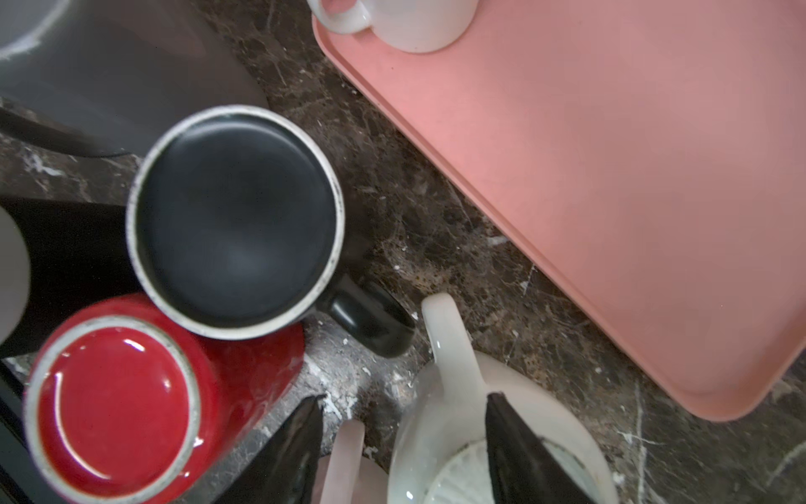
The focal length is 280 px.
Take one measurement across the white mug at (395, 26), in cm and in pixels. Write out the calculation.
Physical size ≈ 9.6 cm
Edges: (324, 26), (467, 26)
Apparent size = 467 − 324 = 143 px
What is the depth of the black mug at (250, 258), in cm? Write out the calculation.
Physical size ≈ 7.3 cm
Edges: (159, 307), (345, 208)
Apparent size = √((345 − 159)² + (307 − 208)²) = 211 px
Distance from the camera = focal length × physical size ÷ apparent size = 280 × 7.3 ÷ 211 = 9.7 cm
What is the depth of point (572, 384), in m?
0.192
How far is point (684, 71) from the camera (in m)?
0.197
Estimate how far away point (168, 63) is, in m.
0.119
